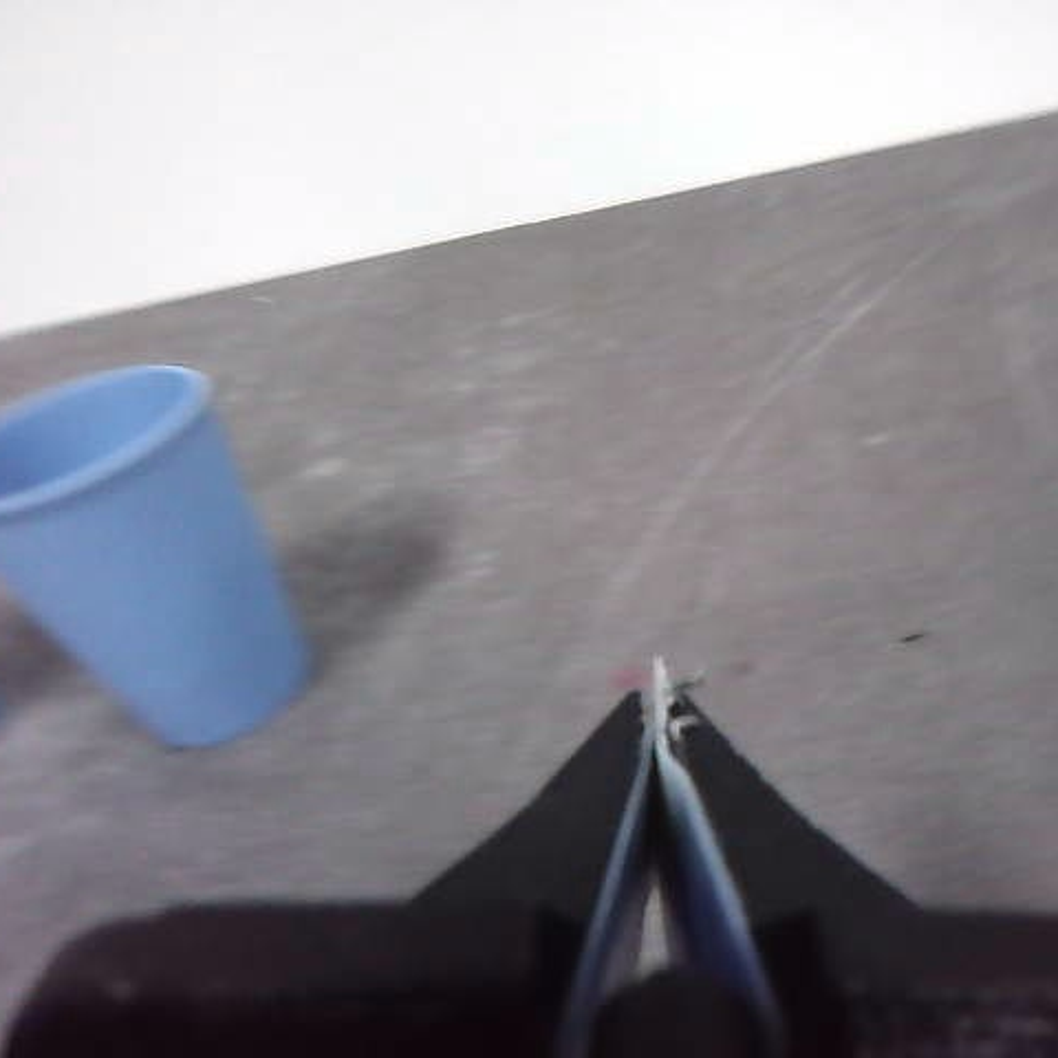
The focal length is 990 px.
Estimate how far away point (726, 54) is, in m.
0.68
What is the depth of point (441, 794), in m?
0.29
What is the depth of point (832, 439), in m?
0.40
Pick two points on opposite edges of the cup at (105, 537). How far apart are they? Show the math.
Actual size: about 12.3 cm
Opposite edges: (51, 388), (180, 743)
Apparent size = sqrt((180 - 51)^2 + (743 - 388)^2) = 378 px
